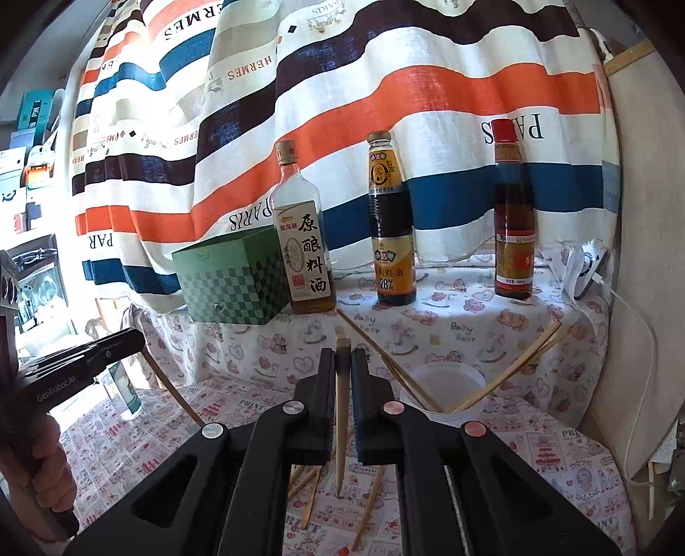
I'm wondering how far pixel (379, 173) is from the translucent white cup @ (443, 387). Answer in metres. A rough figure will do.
Roughly 0.28 m in a straight line.
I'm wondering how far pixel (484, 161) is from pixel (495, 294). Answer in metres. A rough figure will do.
Roughly 0.19 m in a straight line.
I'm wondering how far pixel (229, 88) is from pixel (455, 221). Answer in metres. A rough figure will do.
Roughly 0.41 m in a straight line.
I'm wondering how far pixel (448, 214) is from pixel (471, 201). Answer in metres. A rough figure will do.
Roughly 0.04 m in a straight line.
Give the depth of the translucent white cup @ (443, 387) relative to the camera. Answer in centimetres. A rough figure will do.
That's 29 cm.
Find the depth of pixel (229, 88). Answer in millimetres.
I'd say 309 mm.
